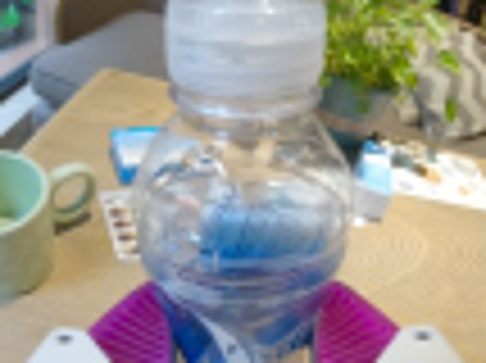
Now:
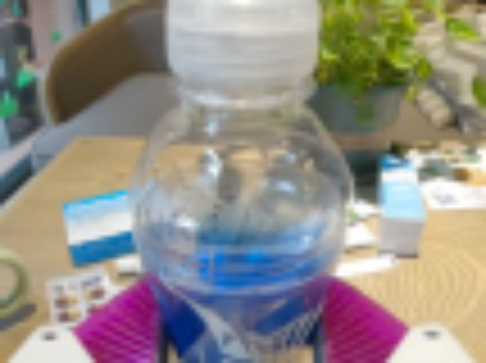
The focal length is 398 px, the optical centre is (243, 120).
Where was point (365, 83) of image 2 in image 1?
[367, 84]
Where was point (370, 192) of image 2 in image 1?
[350, 166]
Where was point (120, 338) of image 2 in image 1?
on the gripper
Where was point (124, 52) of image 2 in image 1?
out of view
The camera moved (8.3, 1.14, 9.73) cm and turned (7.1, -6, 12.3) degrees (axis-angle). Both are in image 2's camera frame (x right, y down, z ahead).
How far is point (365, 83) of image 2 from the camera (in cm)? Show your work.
Same point in image 1: (367, 84)
Lens distortion: too large to triangulate
Depth: about 37.8 cm
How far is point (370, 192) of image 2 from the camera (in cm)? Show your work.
Same point in image 1: (350, 166)
Lens distortion: too large to triangulate
Depth: about 40.9 cm
